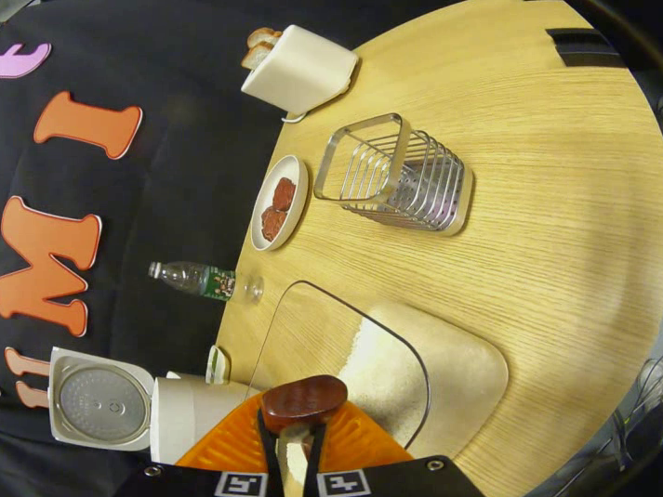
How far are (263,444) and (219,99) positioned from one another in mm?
839

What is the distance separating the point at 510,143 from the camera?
20.1 cm

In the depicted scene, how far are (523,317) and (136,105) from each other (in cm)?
85.7

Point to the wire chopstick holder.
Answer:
(392, 174)

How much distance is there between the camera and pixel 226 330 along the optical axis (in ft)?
2.306

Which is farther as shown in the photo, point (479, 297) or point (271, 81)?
point (271, 81)

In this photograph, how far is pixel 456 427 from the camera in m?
0.169

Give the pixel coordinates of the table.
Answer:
(556, 225)

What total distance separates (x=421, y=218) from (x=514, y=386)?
0.161m

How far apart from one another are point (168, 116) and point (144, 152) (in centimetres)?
12.6

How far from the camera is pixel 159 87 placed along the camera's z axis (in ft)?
1.854

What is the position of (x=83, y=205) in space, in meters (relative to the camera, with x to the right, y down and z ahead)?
(-0.589, -0.126, 0.522)

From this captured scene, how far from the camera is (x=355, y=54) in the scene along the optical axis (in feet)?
1.381

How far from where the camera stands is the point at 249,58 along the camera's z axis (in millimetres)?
409

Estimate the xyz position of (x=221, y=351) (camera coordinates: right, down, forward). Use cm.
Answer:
(-26.8, 29.5, 66.6)

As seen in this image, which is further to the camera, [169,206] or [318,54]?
[169,206]

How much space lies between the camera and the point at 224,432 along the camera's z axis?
0.089 meters

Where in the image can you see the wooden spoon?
[303,402]

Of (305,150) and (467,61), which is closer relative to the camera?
(467,61)

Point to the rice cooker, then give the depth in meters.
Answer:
[179, 407], 0.247 meters

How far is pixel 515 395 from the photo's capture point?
15.0 centimetres

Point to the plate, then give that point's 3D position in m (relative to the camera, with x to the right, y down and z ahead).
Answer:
(276,202), at (-0.104, -0.102, 0.559)
